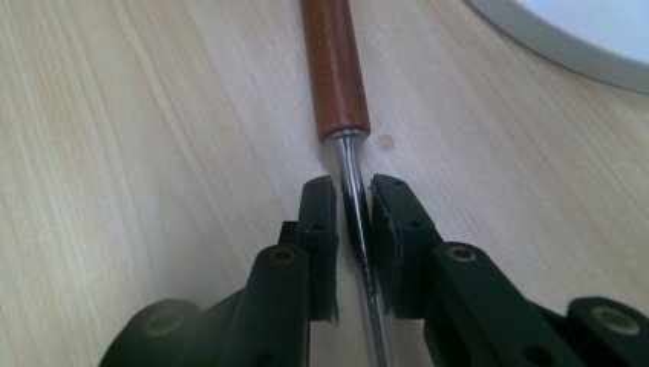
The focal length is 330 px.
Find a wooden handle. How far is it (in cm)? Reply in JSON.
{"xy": [332, 52], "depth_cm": 9.6}
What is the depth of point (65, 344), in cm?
11.0
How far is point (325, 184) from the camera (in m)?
0.090
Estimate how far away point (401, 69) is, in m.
0.124
